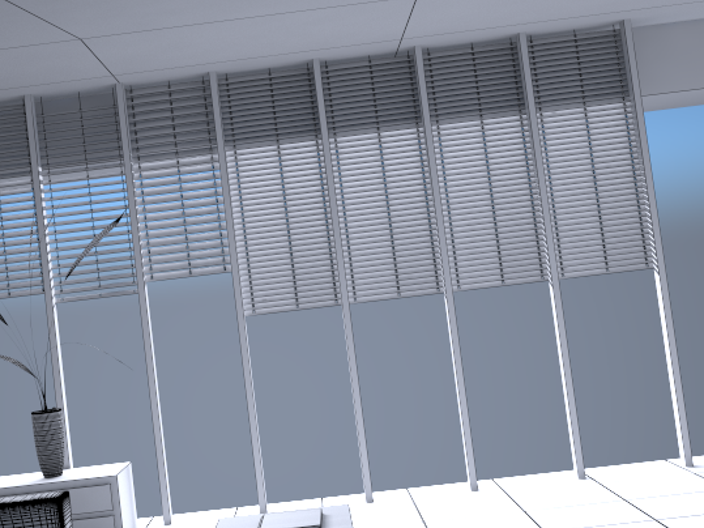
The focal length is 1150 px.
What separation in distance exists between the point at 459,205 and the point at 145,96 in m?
2.34

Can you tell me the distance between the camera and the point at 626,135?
813 cm

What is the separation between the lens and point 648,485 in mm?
7474

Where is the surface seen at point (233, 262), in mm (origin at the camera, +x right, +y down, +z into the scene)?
(-819, -15, 7884)

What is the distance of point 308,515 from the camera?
5448 mm

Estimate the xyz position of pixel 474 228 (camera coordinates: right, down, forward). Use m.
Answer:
(0.84, -0.25, 8.08)

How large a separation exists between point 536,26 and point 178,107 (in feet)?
8.42

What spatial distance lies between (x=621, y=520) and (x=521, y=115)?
2926 millimetres

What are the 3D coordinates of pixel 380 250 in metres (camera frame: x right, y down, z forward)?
(0.19, -0.10, 8.05)

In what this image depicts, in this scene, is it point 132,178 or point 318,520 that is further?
point 132,178

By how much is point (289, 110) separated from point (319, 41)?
0.79 m

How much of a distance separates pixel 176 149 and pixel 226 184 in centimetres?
46

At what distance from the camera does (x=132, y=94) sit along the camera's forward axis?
315 inches

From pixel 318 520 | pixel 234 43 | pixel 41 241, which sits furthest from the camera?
pixel 41 241

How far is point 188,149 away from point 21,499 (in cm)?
310

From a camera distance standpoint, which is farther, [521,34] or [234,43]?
[521,34]

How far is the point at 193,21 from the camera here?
6457 mm

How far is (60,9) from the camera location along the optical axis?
5829 millimetres

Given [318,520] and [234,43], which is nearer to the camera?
[318,520]

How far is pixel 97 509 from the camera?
23.7 feet

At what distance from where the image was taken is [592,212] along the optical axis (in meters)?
8.12

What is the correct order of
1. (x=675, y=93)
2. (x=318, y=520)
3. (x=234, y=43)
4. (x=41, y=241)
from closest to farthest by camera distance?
(x=318, y=520), (x=234, y=43), (x=41, y=241), (x=675, y=93)

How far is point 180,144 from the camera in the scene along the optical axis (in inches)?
316
